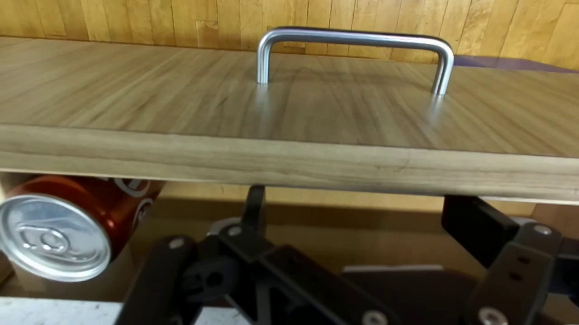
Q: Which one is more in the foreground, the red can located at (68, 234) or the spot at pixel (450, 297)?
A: spot at pixel (450, 297)
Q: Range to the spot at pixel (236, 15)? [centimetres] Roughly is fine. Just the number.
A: 81
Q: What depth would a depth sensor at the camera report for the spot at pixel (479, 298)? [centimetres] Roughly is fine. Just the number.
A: 8
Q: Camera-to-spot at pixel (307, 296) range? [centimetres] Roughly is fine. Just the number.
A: 8
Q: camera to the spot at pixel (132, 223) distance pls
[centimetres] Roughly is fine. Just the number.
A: 17
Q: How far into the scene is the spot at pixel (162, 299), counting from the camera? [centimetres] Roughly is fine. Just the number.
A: 8
